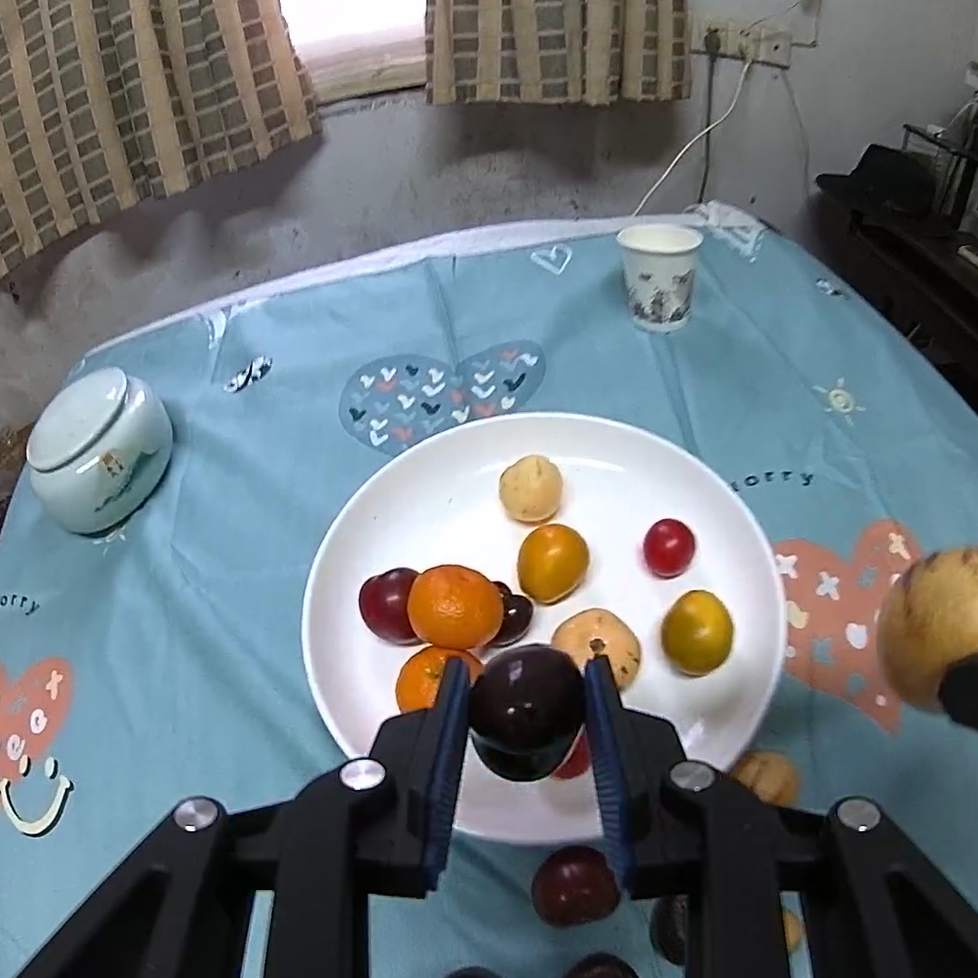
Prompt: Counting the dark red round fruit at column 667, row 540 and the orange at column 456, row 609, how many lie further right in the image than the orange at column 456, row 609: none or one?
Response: one

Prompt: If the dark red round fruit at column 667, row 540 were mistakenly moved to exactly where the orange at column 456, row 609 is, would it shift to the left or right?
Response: left

